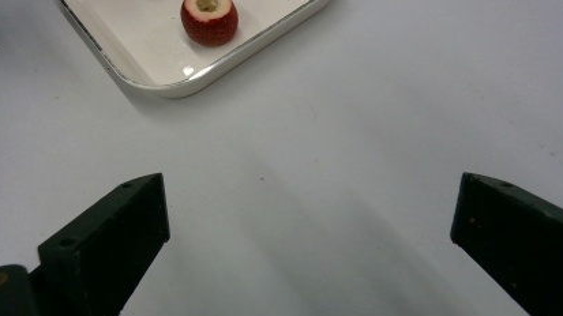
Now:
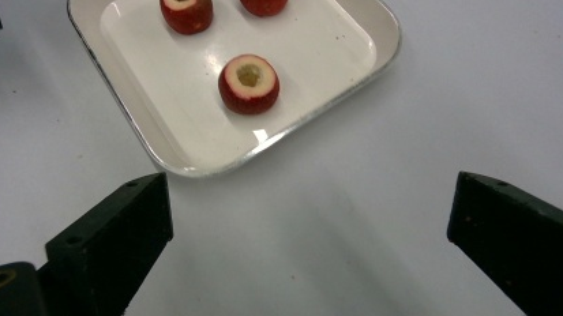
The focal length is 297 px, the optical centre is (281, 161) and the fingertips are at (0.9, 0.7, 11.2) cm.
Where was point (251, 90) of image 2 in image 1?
[209, 14]
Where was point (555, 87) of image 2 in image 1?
out of view
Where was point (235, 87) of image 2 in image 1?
[194, 12]
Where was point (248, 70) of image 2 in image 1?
[207, 1]
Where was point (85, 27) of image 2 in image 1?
out of view
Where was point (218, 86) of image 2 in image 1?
[180, 16]
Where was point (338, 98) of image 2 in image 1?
[290, 13]
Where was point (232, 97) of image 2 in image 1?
[192, 22]
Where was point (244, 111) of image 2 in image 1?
[207, 39]
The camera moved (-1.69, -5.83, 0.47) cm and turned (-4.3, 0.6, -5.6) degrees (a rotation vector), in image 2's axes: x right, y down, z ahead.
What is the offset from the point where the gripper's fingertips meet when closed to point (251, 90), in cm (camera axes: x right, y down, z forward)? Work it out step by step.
Match in image 1: (209, 14)
Lens distortion: small
With the camera's turn undone = (209, 14) rotated by (4.3, -0.6, 5.6) degrees = (219, -22)
Shift in y = -22 − 90 = -112 px
Pixels from centre = -22 − 161 = -183 px
Depth = (focal length × move down − pixels from centre × move ahead) ÷ shift = (297 × (-5.83) − (-183) × 0.47) ÷ (-112) = (-1731.51 − (-86.01)) ÷ (-112) = -1645.5 ÷ (-112) = 14.7 cm
Right of the camera = (x − centre x) × depth ÷ focal length = (251 − 281) × 14.7 ÷ 297 = -1.5 cm
Down from the camera = (y − centre y) × depth ÷ focal length = (90 − 161) × 14.7 ÷ 297 = -3.5 cm
From the fingertips = (right, down, depth) − fingertips = (-1.5, -3.5, 14.7) − (0.9, 0.7, 11.2) = (-2.4, -4.2, 3.5) cm
Would closing now pinch that exact spot? no
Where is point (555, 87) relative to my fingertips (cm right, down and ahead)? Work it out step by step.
Match in image 1: out of view, so can't triangulate
Depth ≈ 17.3 cm
Right of the camera = (x − centre x) × depth ÷ focal length = (555 − 281) × 17.3 ÷ 297 = 16.0 cm
Down from the camera = (y − centre y) × depth ÷ focal length = (87 − 161) × 17.3 ÷ 297 = -4.3 cm
From the fingertips = (right, down, depth) − fingertips = (16.0, -4.3, 17.3) − (0.9, 0.7, 11.2) = (15.1, -5.0, 6.1) cm
Would closing now pinch that exact spot? no
